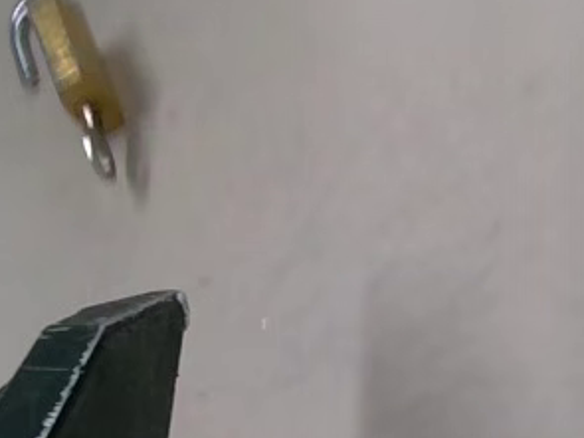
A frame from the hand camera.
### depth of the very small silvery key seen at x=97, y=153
~16.6 cm

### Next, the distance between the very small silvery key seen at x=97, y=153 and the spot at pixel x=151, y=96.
~1.6 cm

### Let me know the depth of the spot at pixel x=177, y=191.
~15.7 cm

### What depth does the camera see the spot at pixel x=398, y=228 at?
~13.9 cm

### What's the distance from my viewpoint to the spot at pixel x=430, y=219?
~13.7 cm

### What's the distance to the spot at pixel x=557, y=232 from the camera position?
~12.8 cm

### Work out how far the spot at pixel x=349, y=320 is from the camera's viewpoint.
~13.7 cm

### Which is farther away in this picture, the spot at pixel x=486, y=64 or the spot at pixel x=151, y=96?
the spot at pixel x=151, y=96

